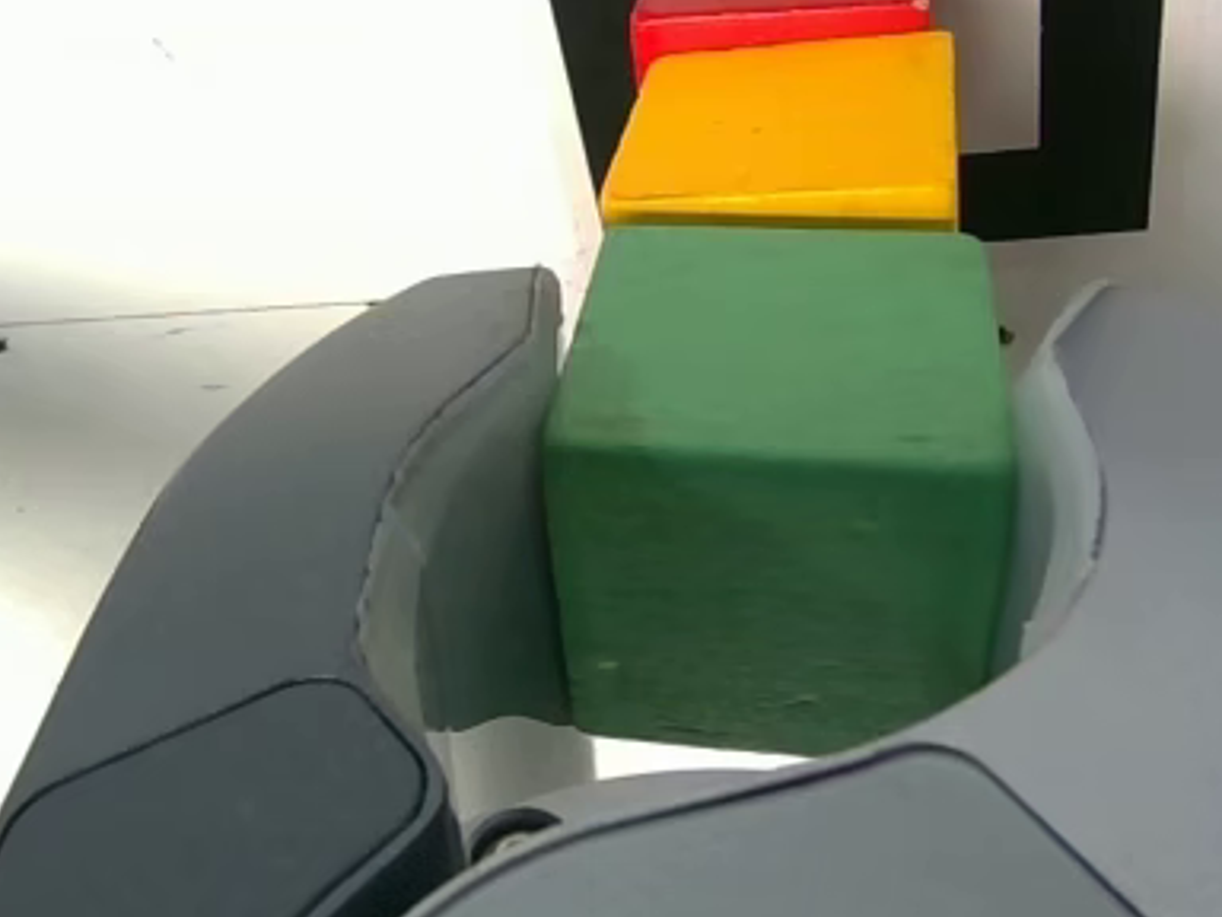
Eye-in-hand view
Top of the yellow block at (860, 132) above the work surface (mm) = 81
